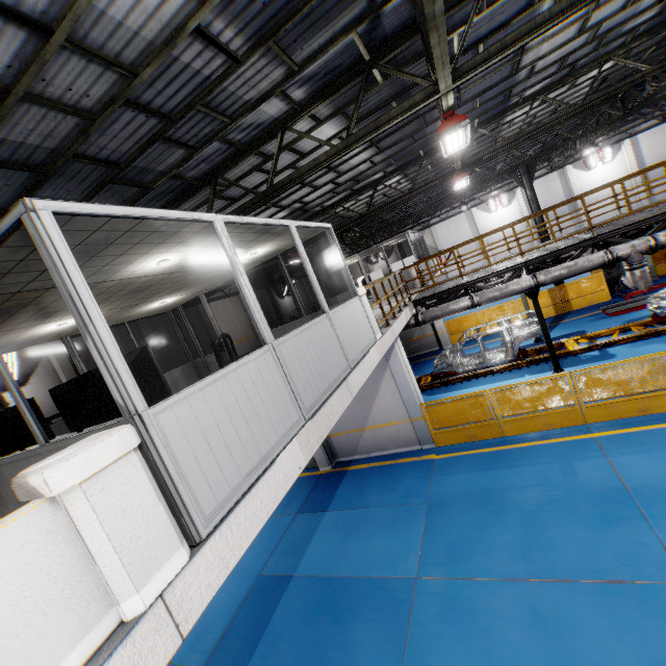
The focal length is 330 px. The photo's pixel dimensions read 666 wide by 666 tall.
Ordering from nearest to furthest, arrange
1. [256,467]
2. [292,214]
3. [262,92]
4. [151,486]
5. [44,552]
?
[44,552] < [151,486] < [256,467] < [262,92] < [292,214]

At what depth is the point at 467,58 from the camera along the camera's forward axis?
7.11 m

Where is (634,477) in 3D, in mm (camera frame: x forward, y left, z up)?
(6684, -6047, -2893)

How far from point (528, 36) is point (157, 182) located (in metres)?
6.82

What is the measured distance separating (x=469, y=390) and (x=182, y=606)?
12671 millimetres

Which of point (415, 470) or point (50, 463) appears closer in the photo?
point (50, 463)

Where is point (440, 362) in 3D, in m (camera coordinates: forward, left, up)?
(14.46, -4.68, -1.29)

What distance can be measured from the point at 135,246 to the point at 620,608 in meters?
8.20

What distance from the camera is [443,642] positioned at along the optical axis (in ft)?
17.1

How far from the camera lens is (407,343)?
21.1m

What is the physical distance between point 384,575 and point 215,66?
9295mm

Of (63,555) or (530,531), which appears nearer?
(63,555)

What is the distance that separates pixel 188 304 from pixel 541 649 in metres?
18.7

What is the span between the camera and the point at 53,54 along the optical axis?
349cm

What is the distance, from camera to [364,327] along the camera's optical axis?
7691 millimetres

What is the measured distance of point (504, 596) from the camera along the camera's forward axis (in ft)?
18.1

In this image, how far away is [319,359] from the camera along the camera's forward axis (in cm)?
545

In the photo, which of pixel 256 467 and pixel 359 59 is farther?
pixel 359 59

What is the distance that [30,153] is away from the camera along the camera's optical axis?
15.7ft

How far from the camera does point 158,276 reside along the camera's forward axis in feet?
19.1

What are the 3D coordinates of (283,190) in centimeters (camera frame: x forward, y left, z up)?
(687, 102, 293)

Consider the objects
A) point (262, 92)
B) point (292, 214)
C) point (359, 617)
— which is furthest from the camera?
point (292, 214)

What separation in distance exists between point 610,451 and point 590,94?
1476 centimetres
